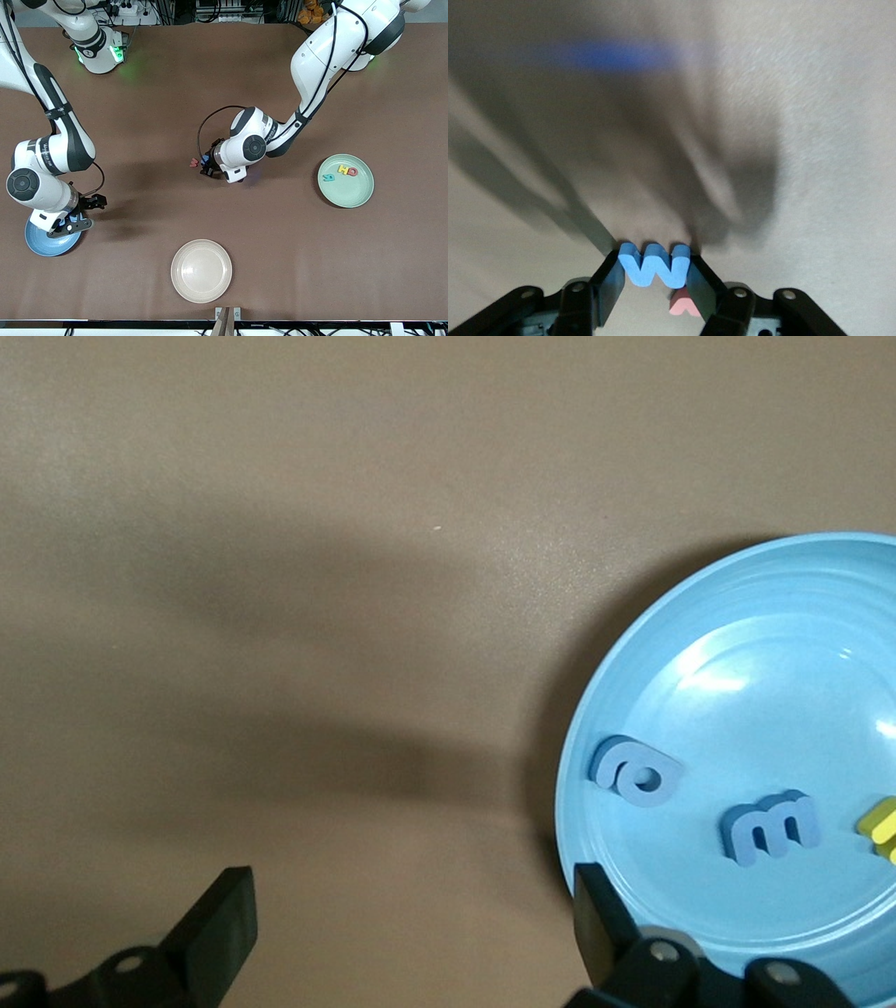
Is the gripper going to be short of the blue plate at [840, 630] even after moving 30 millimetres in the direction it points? yes
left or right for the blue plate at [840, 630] right
